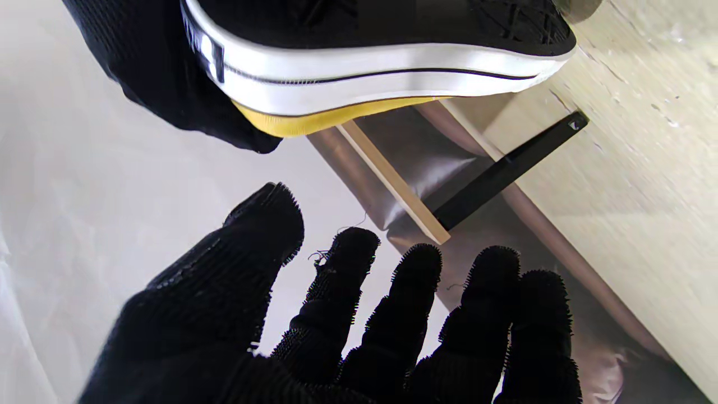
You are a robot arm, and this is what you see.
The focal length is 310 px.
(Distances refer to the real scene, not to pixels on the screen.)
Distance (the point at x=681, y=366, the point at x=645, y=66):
43.4 centimeters.
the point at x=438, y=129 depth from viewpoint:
52.9 centimeters.
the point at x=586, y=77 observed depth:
22.8 centimeters.
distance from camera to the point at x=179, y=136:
60.3 centimeters.
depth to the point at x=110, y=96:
61.1 centimeters.
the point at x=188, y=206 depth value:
59.4 centimeters.
